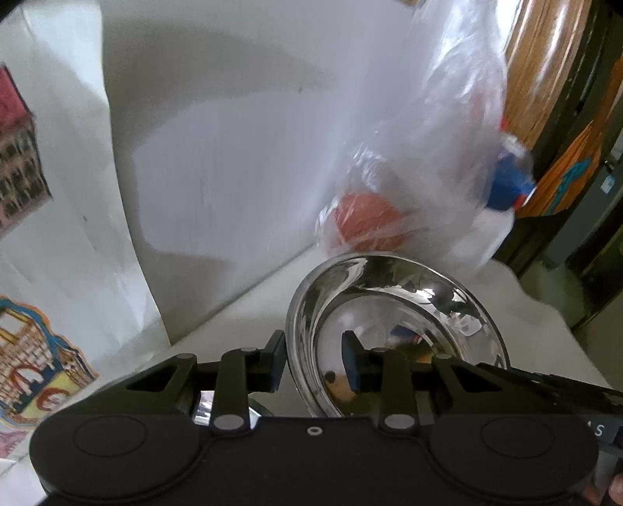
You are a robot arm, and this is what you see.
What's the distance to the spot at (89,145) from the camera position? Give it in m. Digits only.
0.076

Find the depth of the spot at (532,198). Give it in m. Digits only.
0.550

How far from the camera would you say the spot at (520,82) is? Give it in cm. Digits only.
20.2

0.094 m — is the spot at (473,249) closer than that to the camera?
no

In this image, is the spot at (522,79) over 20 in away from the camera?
no

